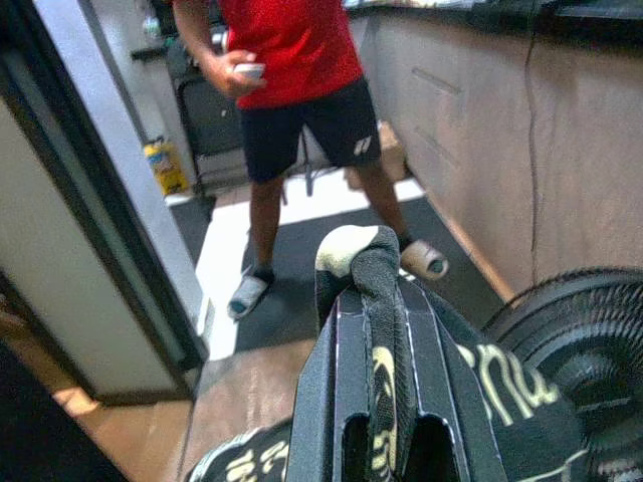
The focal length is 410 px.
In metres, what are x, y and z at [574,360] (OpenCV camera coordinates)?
(0.305, 0.146, 0.502)

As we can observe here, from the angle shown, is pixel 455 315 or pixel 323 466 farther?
pixel 455 315

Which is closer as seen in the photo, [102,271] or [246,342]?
[102,271]

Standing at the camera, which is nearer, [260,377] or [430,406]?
[430,406]

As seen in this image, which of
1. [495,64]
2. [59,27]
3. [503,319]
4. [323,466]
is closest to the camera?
[323,466]

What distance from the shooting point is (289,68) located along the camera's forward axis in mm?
1017

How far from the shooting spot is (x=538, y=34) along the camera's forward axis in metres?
0.812

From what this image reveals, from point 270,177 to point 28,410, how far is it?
94.4 centimetres

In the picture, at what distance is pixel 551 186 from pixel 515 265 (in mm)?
285

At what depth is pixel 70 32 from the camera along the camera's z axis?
33.86 inches

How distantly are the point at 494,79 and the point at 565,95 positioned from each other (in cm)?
27.5

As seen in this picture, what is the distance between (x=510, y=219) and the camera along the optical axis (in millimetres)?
1077

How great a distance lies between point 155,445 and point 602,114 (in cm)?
116.5

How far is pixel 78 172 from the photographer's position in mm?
849

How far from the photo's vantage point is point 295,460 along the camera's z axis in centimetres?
6.6

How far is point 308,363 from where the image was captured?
84 millimetres

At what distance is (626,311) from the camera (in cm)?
47.1

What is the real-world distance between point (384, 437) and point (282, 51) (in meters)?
1.056

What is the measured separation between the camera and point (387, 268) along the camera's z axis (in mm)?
95

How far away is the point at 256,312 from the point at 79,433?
38.24 inches

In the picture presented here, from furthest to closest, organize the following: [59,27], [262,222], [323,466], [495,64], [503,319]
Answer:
1. [262,222]
2. [495,64]
3. [59,27]
4. [503,319]
5. [323,466]

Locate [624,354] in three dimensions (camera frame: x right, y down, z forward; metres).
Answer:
(0.361, 0.136, 0.493)

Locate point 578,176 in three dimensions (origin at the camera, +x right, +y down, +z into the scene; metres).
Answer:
(0.489, -0.126, 0.789)
